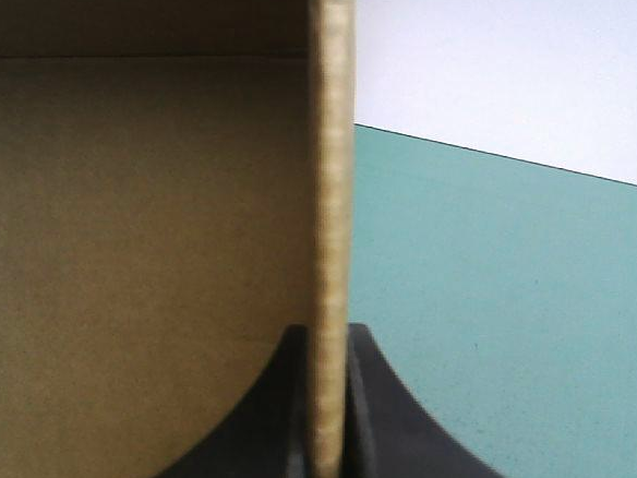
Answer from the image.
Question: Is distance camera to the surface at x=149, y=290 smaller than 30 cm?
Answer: yes

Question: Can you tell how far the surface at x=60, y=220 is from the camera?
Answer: 18.9 cm

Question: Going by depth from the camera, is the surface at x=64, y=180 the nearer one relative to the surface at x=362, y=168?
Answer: yes

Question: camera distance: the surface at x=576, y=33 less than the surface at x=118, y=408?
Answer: no

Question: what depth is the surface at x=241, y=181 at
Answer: 18.0 cm

